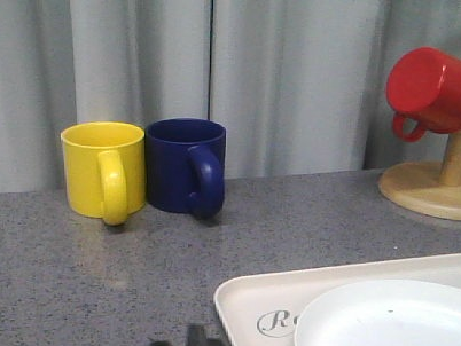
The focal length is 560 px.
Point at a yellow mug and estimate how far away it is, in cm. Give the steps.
Location: (102, 151)
Edge pixels: (65, 174), (144, 172)
Span in pixels = √((144 - 65)² + (174 - 172)²) = 79 px
Real span ≈ 8.4 cm
Distance = focal length × real span / span in pixels = 560 × 8.4 / 79 = 59.5 cm
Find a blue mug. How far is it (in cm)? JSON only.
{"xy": [184, 148], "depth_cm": 57.1}
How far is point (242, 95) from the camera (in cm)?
64.9
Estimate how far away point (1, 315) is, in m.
0.45
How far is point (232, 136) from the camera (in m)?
0.67
